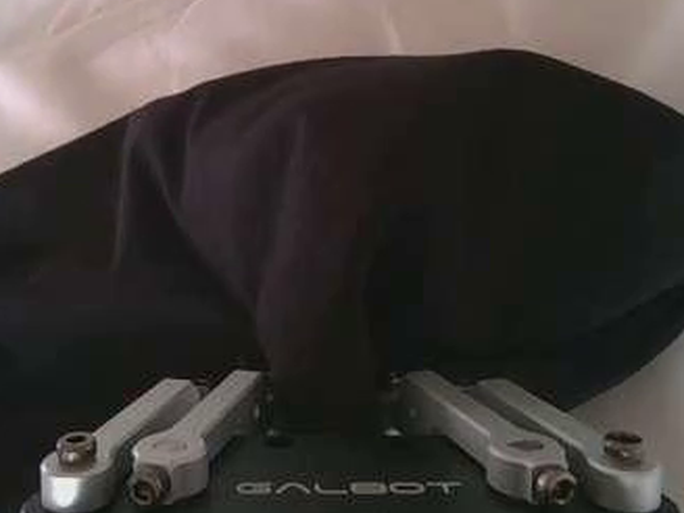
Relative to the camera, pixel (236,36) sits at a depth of 12.1 inches.
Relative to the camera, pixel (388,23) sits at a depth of 10.5 inches.
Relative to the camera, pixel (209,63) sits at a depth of 12.1 inches.
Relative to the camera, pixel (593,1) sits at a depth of 9.0 inches.
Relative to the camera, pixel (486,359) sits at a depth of 7.2 inches.
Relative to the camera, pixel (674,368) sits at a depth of 7.3 inches.
